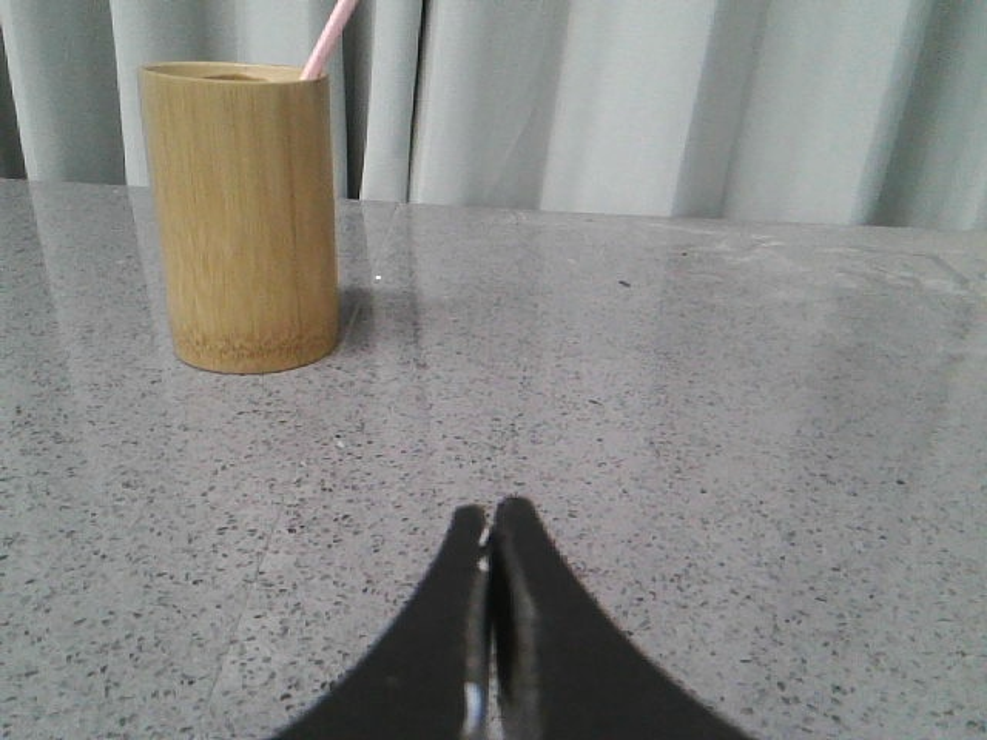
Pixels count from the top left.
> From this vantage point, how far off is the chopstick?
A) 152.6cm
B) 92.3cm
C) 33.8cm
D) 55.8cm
C
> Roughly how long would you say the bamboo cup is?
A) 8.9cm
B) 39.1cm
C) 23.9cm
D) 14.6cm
D
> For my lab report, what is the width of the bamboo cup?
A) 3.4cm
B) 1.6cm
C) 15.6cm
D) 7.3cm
D
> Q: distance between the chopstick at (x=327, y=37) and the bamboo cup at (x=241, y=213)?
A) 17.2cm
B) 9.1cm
B
